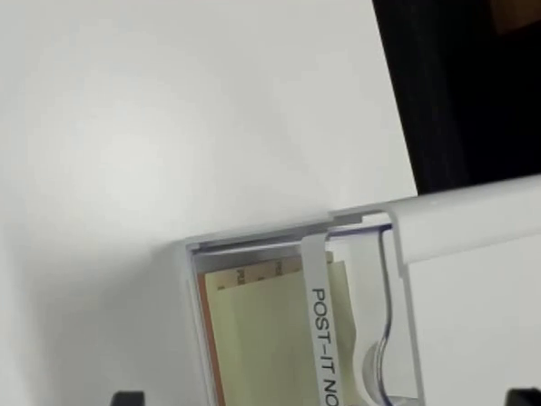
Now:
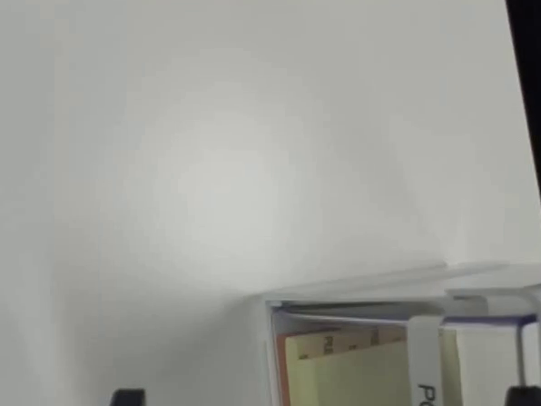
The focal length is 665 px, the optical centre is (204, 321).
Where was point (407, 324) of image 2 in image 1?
[300, 243]
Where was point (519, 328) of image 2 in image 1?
[380, 233]
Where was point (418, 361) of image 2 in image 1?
[310, 272]
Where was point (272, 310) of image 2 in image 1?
[192, 252]
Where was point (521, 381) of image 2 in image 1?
[385, 274]
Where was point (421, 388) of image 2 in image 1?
[314, 292]
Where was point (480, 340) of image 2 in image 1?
[355, 248]
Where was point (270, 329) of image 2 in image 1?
[190, 268]
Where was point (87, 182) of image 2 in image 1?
[25, 146]
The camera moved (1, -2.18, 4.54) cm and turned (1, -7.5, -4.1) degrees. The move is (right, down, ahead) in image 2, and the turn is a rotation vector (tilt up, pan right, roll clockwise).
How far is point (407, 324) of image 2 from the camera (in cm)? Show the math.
Same point in image 1: (300, 243)
Lens distortion: small
With the camera's turn undone = (300, 243) rotated by (-1, 7.5, 4.1) degrees = (396, 263)
Disparity in y = 263 − 324 = -61 px
Pixels from centre = 263 − 321 = -58 px
Depth = (focal length × move down − pixels from centre × move ahead) / disparity = (665 × (-2.18) − (-58) × 4.54) / (-61) = (-1449.7 − (-263.32)) / (-61) = -1186.38 / (-61) = 19.4 cm
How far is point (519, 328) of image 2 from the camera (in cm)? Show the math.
Same point in image 1: (380, 233)
Lens distortion: small
With the camera's turn undone = (380, 233) rotated by (-1, 7.5, 4.1) degrees = (482, 258)
Disparity in y = 258 − 328 = -70 px
Pixels from centre = 258 − 321 = -63 px
Depth = (focal length × move down − pixels from centre × move ahead) / disparity = (665 × (-2.18) − (-63) × 4.54) / (-70) = (-1449.7 − (-286.02)) / (-70) = -1163.68 / (-70) = 16.6 cm
